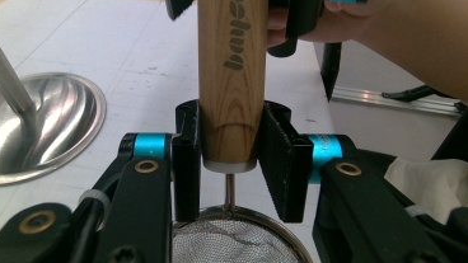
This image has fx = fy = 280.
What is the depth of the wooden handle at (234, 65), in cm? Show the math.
Actual span ≈ 1.9 cm
Edge pixels: (200, 65), (263, 65)
Span in pixels = 263 - 200 = 63 px
Depth = focal length · actual span / span in pixels = 280 · 1.9 / 63 = 8.4 cm
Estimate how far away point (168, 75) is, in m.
0.337
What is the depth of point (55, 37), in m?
0.387
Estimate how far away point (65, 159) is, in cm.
24.6
